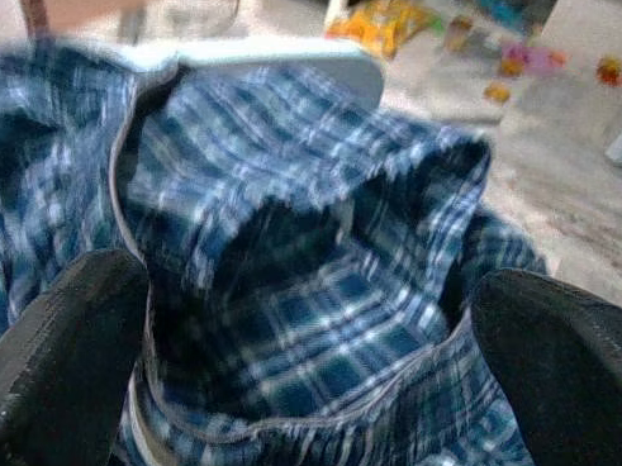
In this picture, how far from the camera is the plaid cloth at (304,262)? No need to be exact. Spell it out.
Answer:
Eighteen centimetres
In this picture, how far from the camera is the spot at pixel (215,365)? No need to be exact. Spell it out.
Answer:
Fifteen centimetres
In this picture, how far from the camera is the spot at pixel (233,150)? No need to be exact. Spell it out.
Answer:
Nineteen centimetres
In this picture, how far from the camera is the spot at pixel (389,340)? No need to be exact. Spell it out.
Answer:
Eighteen centimetres
